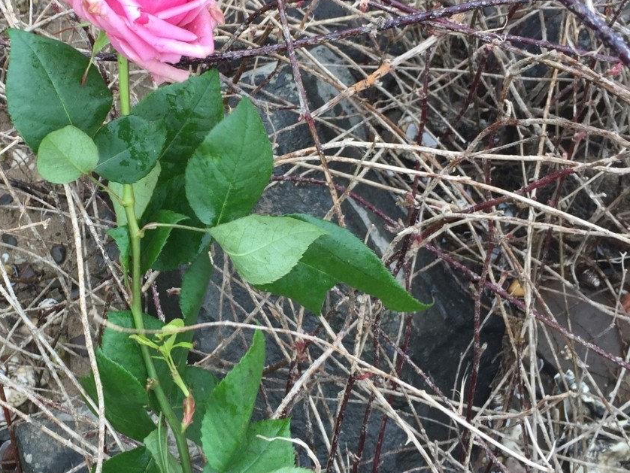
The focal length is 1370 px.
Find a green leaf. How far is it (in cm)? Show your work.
Pixel: (341, 269)
Opposite edges: (301, 261), (431, 305)
Apparent span = √((431 − 301)² + (305 − 261)²) = 137 px
Physical span ≈ 6.8 cm
Depth = focal length × physical span / apparent span = 1370 × 6.8 / 137 = 68.0 cm
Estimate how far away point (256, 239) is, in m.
0.651
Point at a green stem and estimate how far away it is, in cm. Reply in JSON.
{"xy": [138, 317], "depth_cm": 69.4}
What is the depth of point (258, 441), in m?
0.699
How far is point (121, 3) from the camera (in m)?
0.628
